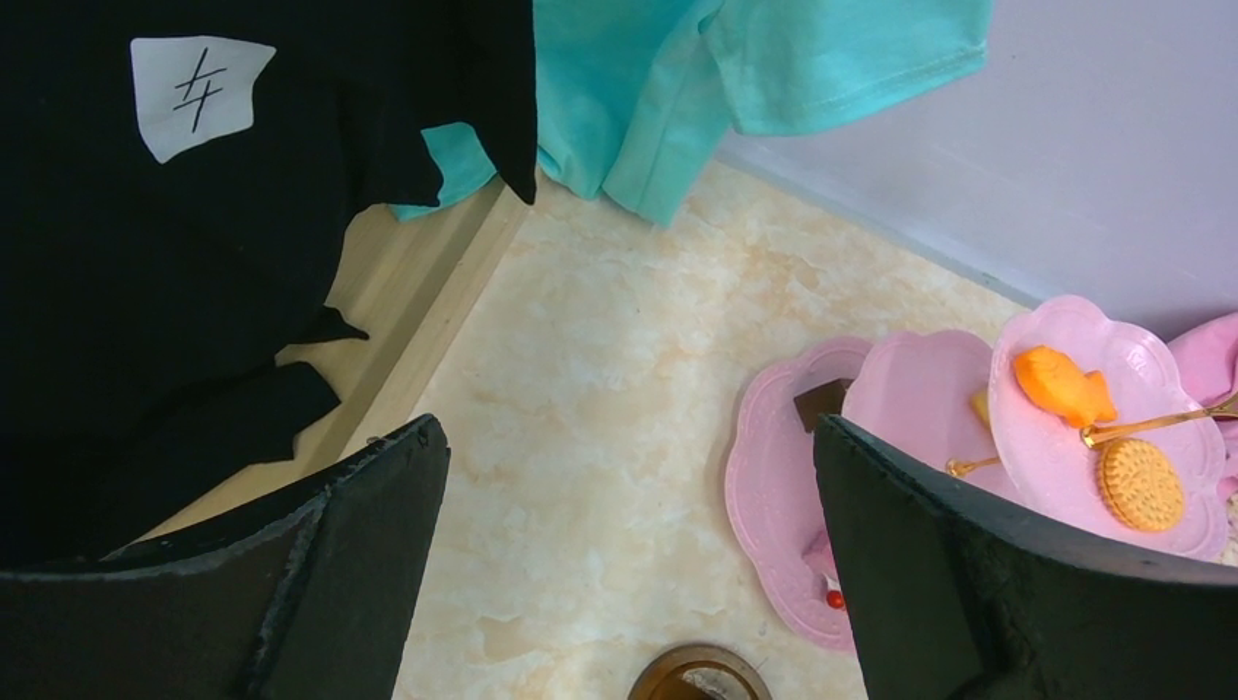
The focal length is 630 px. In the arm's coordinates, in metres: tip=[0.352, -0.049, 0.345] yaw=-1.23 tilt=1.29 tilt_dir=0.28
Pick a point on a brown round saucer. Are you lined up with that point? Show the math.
Brown round saucer: pixel (698, 671)
Where the gripper would land if lowered straight down: (516, 562)
Error right in the picture ≈ 0.129 m
Error up in the picture ≈ -0.070 m
Picture right, in the arm's axes = (cos(yaw), sin(yaw)) = (cos(-1.23), sin(-1.23)) = (0.334, -0.942)
Picture up, in the arm's axes = (-sin(yaw), cos(yaw)) = (0.942, 0.334)
Move = error right · picture right + error up · picture up = 0.129 · (0.334, -0.942) + (-0.070) · (0.942, 0.334) = (-0.023, -0.145) m
Target = tip + move = (0.352, -0.049) + (-0.023, -0.145) = (0.329, -0.194) m
Length of the move = √((-0.023)² + (-0.145)²) = 0.147 m
Lined up (within 0.02 m)? 0.147 ≥ 0.02, so no
